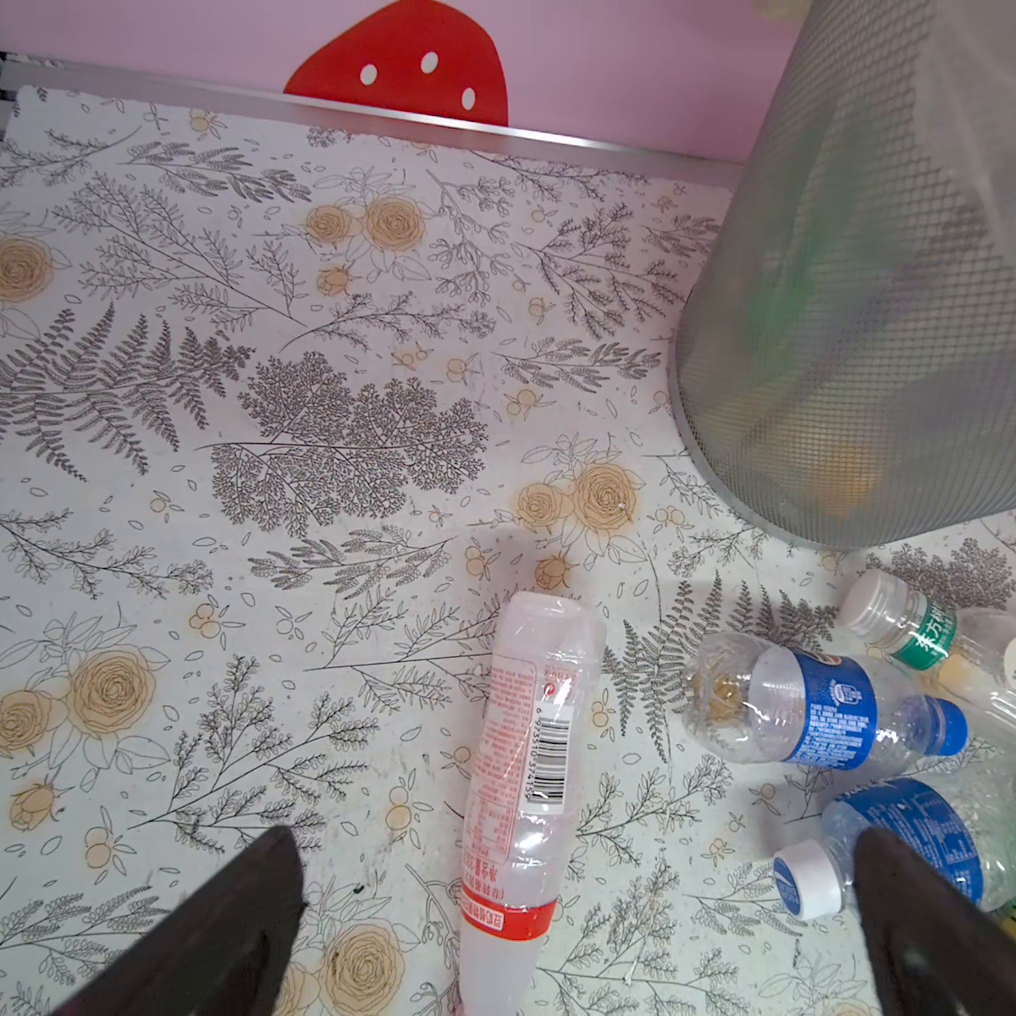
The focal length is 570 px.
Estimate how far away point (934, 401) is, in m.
0.21
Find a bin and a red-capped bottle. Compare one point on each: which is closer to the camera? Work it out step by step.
Bin: pixel (875, 306), depth ≈ 20.0 cm
Red-capped bottle: pixel (527, 755), depth ≈ 26.1 cm
Compare the depths: 20.0 < 26.1
Closer: bin
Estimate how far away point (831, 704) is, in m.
0.29
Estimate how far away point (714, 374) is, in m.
0.31
